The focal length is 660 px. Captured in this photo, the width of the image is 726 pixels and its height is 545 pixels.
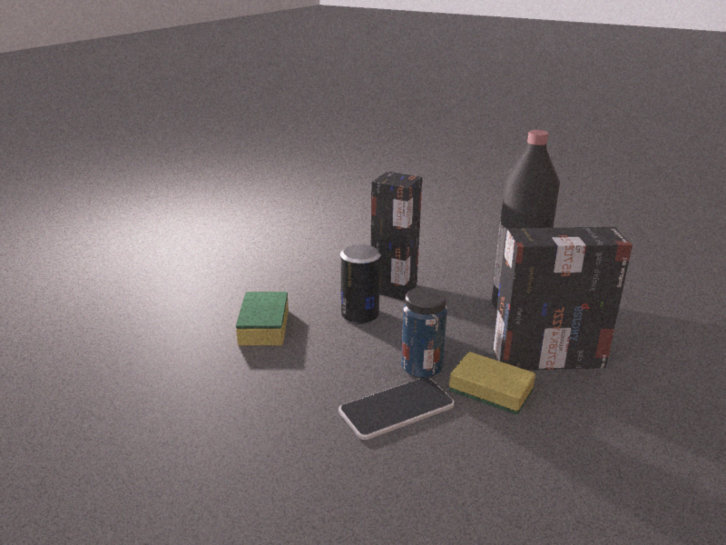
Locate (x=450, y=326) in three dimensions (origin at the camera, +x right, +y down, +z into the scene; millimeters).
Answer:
(148, 91, 1111)

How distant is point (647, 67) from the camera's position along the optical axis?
3.26 meters

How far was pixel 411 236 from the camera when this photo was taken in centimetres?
115.4

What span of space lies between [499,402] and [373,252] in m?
0.32

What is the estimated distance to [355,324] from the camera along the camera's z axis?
3.656 feet

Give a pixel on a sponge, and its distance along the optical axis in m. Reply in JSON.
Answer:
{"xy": [262, 318], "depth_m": 1.058}

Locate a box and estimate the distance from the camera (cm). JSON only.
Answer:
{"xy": [397, 231], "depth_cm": 113.3}

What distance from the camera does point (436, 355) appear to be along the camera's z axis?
0.96 meters

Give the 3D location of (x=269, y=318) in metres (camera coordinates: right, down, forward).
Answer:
(-0.151, 0.074, 1.058)

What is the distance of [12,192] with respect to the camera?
166.4 centimetres

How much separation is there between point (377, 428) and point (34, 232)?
97.7cm

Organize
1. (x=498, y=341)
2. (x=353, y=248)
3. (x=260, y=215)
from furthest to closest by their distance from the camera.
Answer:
(x=260, y=215) > (x=353, y=248) > (x=498, y=341)

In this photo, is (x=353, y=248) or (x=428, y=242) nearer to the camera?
(x=353, y=248)

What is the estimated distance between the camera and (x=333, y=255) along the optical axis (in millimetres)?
1350

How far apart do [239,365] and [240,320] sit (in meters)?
0.08

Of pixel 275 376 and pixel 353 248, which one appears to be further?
pixel 353 248

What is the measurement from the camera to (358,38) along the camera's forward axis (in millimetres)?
4071

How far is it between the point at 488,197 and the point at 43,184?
115.0cm

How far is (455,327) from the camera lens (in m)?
1.11
